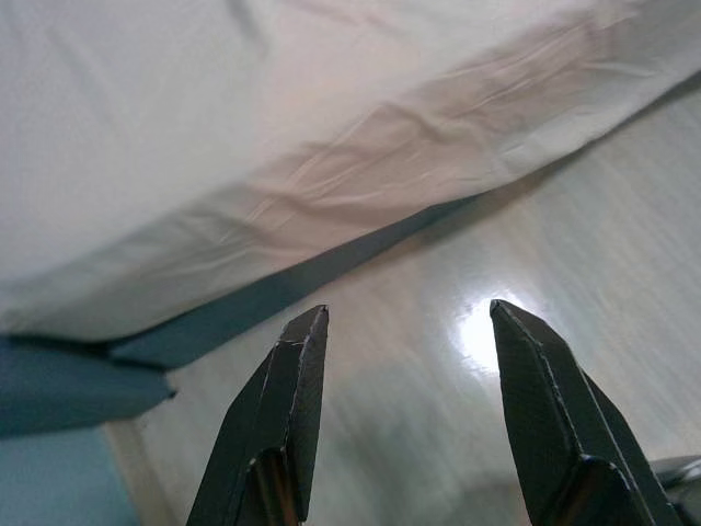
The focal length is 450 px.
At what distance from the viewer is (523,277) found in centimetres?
72.6

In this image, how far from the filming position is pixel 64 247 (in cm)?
38.7

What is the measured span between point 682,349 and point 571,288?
17.7 centimetres

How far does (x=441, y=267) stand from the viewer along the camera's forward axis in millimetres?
743

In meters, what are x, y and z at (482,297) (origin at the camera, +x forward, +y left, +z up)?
(0.722, -0.206, -0.054)

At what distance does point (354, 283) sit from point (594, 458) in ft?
2.24

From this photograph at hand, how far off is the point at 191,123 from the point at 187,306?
0.670ft

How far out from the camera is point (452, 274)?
73.9cm

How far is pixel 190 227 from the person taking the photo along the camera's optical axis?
40.5 centimetres

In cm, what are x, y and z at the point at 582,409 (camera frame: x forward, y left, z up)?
(7.3, -3.7, -2.4)

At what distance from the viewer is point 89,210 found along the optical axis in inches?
15.42

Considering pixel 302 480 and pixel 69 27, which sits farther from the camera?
pixel 69 27

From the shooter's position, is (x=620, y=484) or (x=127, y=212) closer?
(x=620, y=484)

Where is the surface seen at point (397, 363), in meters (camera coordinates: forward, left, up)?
(0.712, -0.068, -0.157)

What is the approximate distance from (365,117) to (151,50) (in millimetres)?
223

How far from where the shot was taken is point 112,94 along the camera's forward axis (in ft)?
1.40

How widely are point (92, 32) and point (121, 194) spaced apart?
193 mm

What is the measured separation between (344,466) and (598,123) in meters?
0.62

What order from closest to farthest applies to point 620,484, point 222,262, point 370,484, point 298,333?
point 620,484
point 298,333
point 222,262
point 370,484

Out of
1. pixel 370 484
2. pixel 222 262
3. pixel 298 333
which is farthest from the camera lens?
pixel 370 484

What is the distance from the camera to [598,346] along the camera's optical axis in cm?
69.0

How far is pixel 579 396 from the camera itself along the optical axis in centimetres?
7.6

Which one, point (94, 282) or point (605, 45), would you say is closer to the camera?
point (94, 282)
